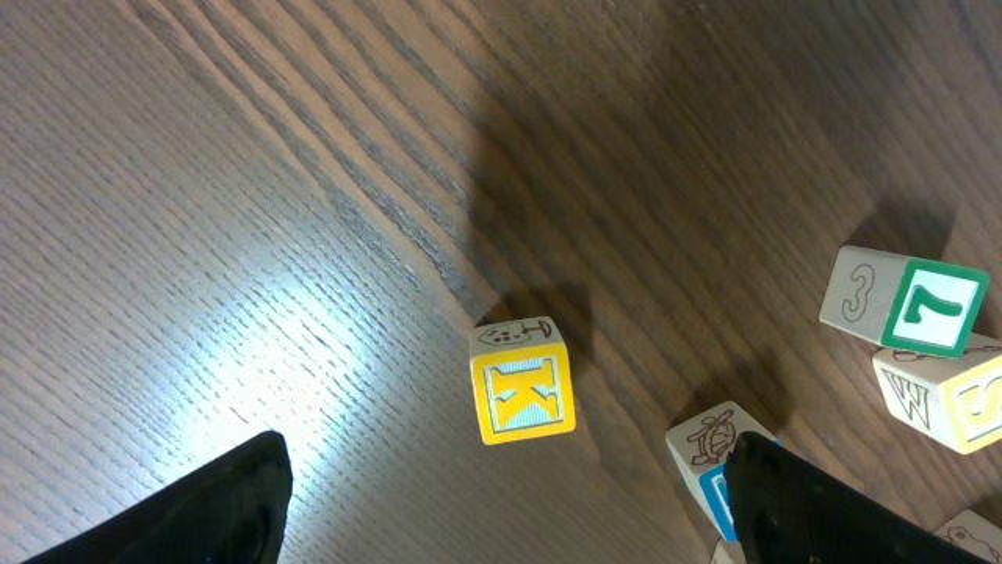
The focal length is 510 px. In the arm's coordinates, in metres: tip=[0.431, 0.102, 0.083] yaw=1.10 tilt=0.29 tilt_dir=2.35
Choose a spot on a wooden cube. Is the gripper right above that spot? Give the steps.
Wooden cube: pixel (520, 365)
Going straight down, the gripper lands at: (482, 359)
Gap right in the picture ≈ 0.011 m
Gap up in the picture ≈ -0.002 m
Picture right, in the arm's axes = (cos(yaw), sin(yaw)) = (cos(1.10), sin(1.10)) = (0.454, 0.891)
Picture up, in the arm's axes = (-sin(yaw), cos(yaw)) = (-0.891, 0.454)
Move = gap right · picture right + gap up · picture up = 0.011 · (0.454, 0.891) + (-0.002) · (-0.891, 0.454) = (0.007, 0.009) m
Target = tip + move = (0.431, 0.102) + (0.007, 0.009) = (0.438, 0.111) m
Distance to move = √(0.007² + 0.009²) = 0.011 m
Lined up (within 0.02 m)? 0.011 < 0.02, so yes
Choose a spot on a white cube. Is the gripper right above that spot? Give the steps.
White cube: pixel (700, 439)
Going straight down, the gripper lands at: (482, 359)
Gap right in the picture ≈ 0.079 m
Gap up in the picture ≈ -0.037 m
Picture right, in the arm's axes = (cos(yaw), sin(yaw)) = (cos(1.10), sin(1.10)) = (0.454, 0.891)
Picture up, in the arm's axes = (-sin(yaw), cos(yaw)) = (-0.891, 0.454)
Move = gap right · picture right + gap up · picture up = 0.079 · (0.454, 0.891) + (-0.037) · (-0.891, 0.454) = (0.069, 0.054) m
Target = tip + move = (0.431, 0.102) + (0.069, 0.054) = (0.500, 0.156) m
Distance to move = √(0.069² + 0.054²) = 0.088 m
Lined up (within 0.02 m)? 0.088 ≥ 0.02, so no
